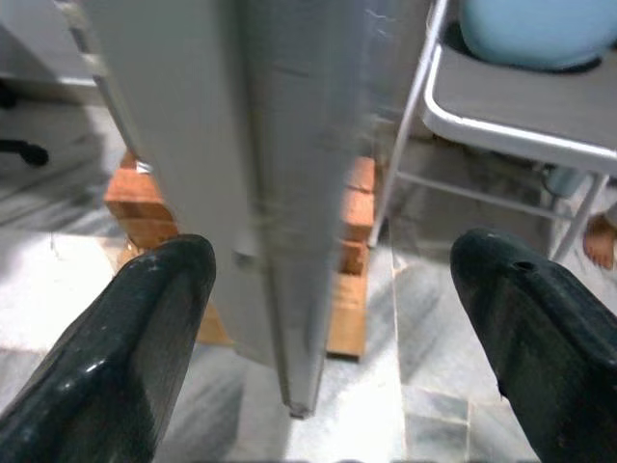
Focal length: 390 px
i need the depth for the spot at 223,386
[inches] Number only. 30.8
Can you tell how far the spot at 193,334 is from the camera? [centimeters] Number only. 8.9
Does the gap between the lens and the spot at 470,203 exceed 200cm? nope
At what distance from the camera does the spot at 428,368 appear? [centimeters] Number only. 80.0
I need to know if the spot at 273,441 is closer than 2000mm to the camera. yep
